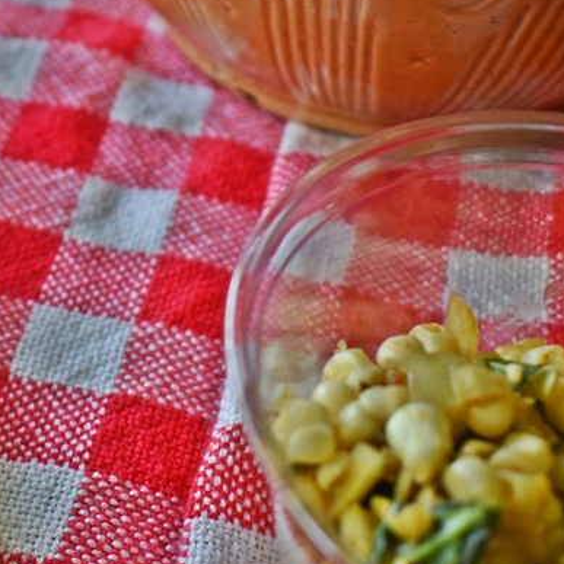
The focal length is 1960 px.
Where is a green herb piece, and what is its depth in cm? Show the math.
Position in the image: (455, 538)
Edges: (407, 563), (499, 507)
Apparent size = √((499 − 407)² + (563 − 507)²) = 108 px
Actual size ≈ 1.7 cm
Distance from the camera = focal length × actual size / apparent size = 1960 × 1.7 / 108 = 30.9 cm
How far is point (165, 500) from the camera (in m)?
0.371
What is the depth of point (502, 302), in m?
0.384
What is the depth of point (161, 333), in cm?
40.1
